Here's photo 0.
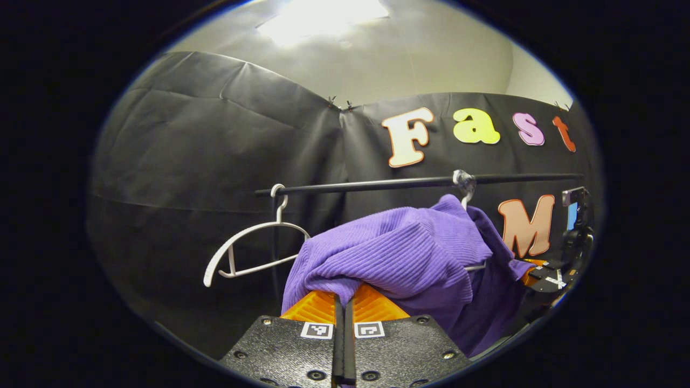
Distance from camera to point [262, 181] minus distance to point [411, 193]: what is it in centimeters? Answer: -18.4
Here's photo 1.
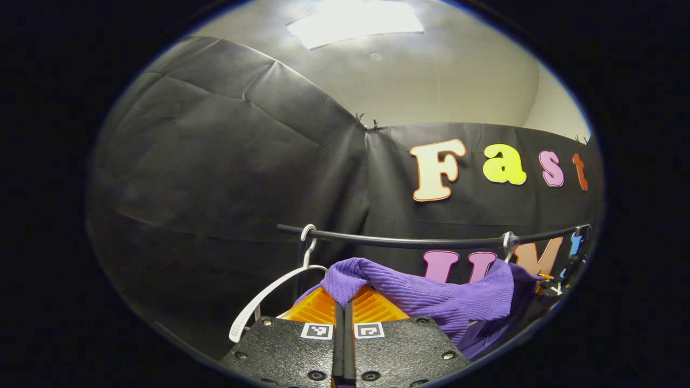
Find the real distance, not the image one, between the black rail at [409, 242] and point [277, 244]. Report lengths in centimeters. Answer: 33.4
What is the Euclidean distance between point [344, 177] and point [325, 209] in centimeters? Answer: 21.7
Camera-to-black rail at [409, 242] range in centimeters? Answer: 23.7
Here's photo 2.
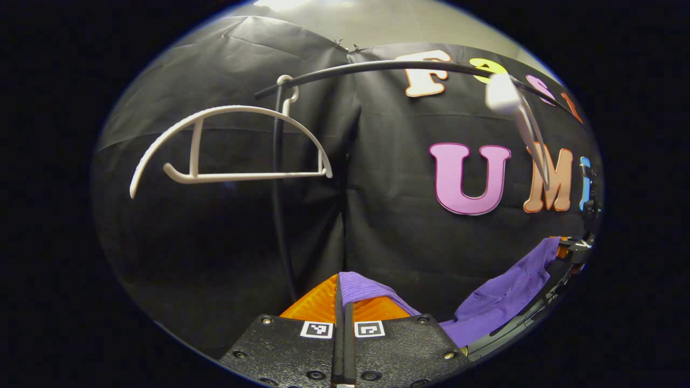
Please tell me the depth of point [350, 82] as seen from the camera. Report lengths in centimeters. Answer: 67.0
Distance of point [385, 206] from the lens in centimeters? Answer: 65.8
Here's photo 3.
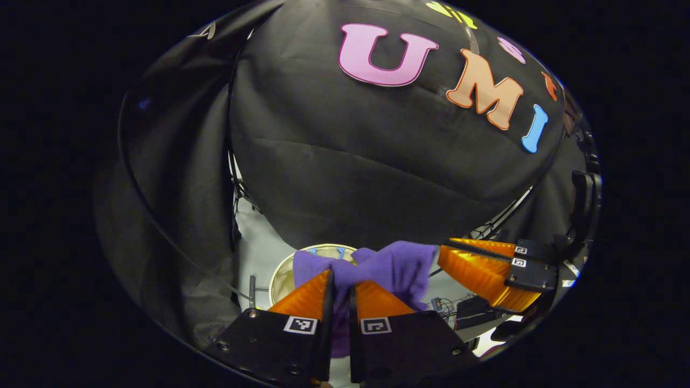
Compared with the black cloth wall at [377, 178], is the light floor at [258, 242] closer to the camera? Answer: No.
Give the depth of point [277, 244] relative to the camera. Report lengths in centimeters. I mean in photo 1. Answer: 41.6
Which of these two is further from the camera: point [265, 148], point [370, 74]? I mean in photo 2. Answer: point [370, 74]
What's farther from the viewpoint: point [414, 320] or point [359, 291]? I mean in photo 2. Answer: point [359, 291]
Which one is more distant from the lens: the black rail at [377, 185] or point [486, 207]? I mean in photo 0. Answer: point [486, 207]
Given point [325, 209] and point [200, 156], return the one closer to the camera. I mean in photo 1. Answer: point [200, 156]
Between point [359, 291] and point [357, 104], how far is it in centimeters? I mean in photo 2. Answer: 80.8
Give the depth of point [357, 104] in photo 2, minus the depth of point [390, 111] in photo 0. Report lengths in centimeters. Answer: -17.9
